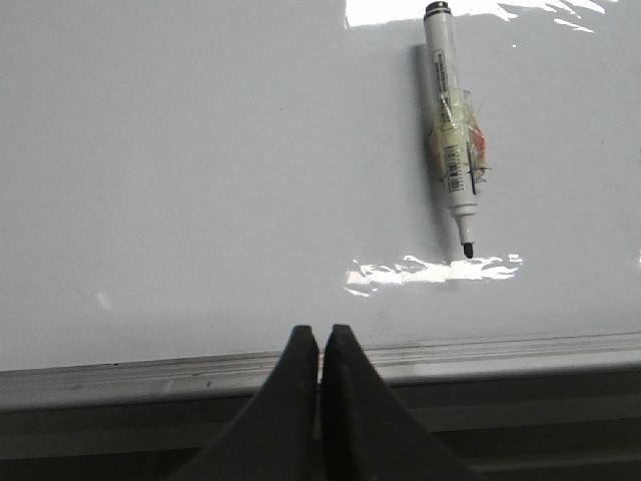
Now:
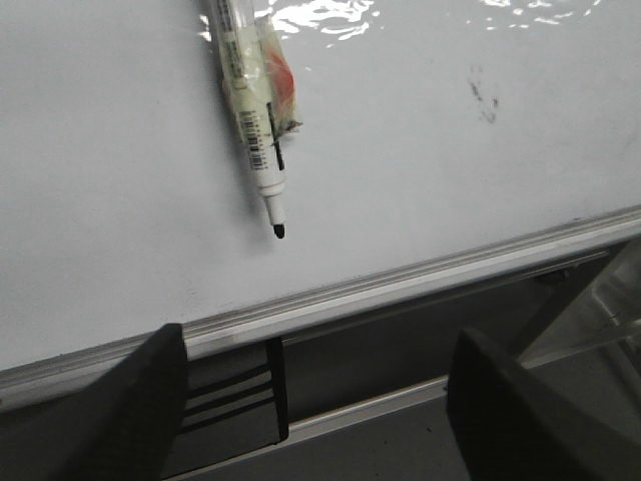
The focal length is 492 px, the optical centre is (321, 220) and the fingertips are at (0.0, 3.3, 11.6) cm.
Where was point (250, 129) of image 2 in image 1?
[451, 159]
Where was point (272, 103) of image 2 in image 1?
[470, 145]
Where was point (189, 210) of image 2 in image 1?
[389, 239]
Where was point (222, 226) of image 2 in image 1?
[414, 259]
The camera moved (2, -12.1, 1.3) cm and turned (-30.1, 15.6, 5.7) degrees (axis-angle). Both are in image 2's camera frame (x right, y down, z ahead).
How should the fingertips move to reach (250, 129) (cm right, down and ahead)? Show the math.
In image 1: (451, 159)
Lens distortion: small
Corrected for the turn = (451, 159) rotated by (30.1, -15.6, -5.7) degrees = (303, -155)
Parallax in y = -155 - 129 = -284 px
Pixels from centre = -155 - 220 = -375 px
Depth = (focal length · move down - pixels from centre · move ahead) / parallax = (492 · (-12.1) - (-375) · 1.3) / (-284) = (-5953.2 - (-487.5)) / (-284) = -5465.7 / (-284) = 19.2 cm
Right of the camera = (x - centre x) · depth / focal length = (250 - 321) · 19.2 / 492 = -2.8 cm
Down from the camera = (y - centre y) · depth / focal length = (129 - 220) · 19.2 / 492 = -3.6 cm
Offset = (right, down, depth) - fingertips = (-2.8, -3.6, 19.2) - (0.0, 3.3, 11.6) = (-2.8, -6.9, 7.6) cm
Between the fingers? no
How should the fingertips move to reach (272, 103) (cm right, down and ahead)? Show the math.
In image 1: (470, 145)
Lens distortion: small
Corrected for the turn = (470, 145) rotated by (30.1, -15.6, -5.7) degrees = (324, -176)
Parallax in y = -176 - 103 = -279 px
Pixels from centre = -176 - 220 = -396 px
Depth = (focal length · move down - pixels from centre · move ahead) / parallax = (492 · (-12.1) - (-396) · 1.3) / (-279) = (-5953.2 - (-514.8)) / (-279) = -5438.4 / (-279) = 19.5 cm
Right of the camera = (x - centre x) · depth / focal length = (272 - 321) · 19.5 / 492 = -1.9 cm
Down from the camera = (y - centre y) · depth / focal length = (103 - 220) · 19.5 / 492 = -4.6 cm
Offset = (right, down, depth) - fingertips = (-1.9, -4.6, 19.5) - (0.0, 3.3, 11.6) = (-1.9, -7.9, 7.9) cm
Between the fingers? no
